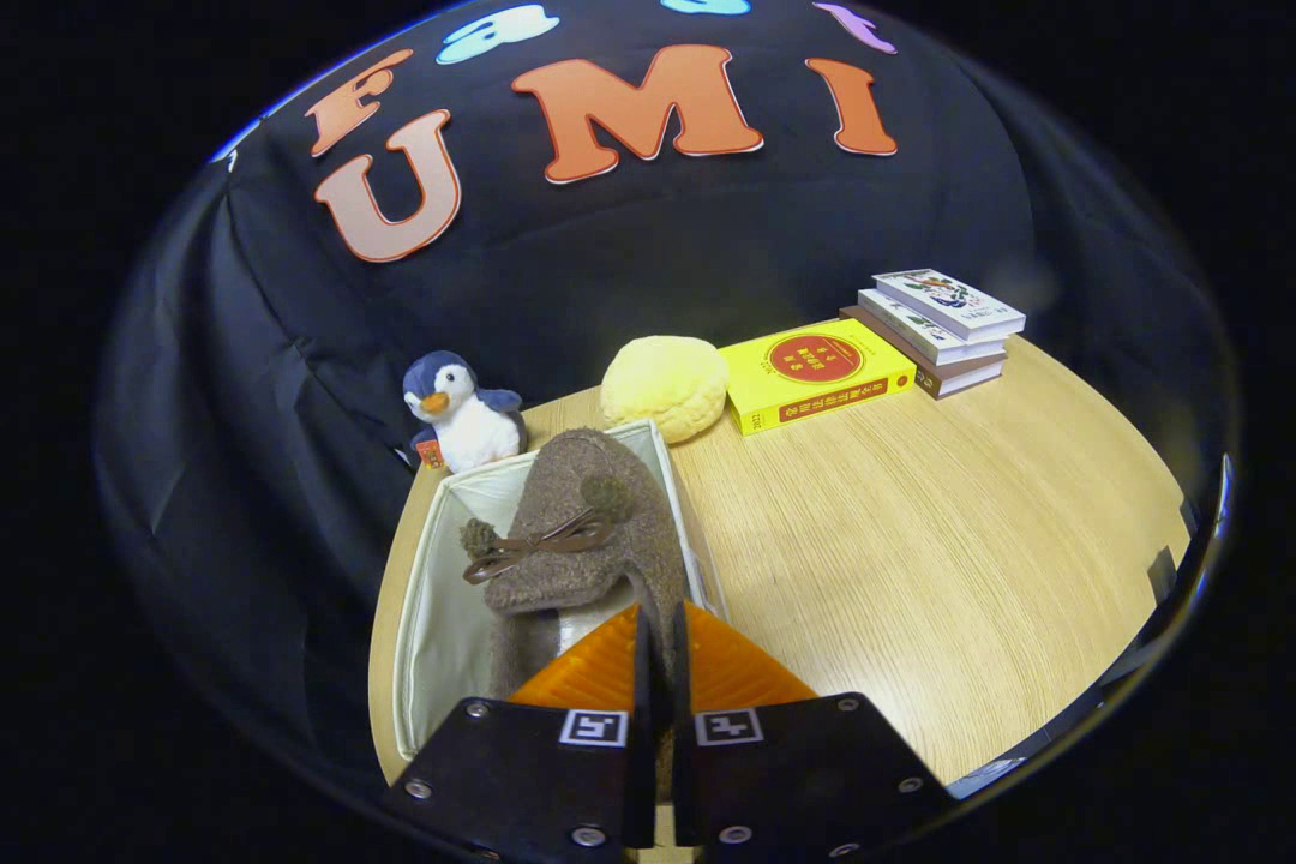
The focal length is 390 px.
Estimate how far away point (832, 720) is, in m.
0.059
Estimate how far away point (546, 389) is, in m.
0.750
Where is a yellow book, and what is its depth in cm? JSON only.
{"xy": [815, 378], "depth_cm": 48.4}
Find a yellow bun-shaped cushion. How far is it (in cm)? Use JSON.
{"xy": [665, 384], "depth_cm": 43.7}
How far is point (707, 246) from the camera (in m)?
0.582
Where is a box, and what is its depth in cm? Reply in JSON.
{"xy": [425, 600], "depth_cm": 21.6}
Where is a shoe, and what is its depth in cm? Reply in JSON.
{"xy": [581, 528], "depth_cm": 15.7}
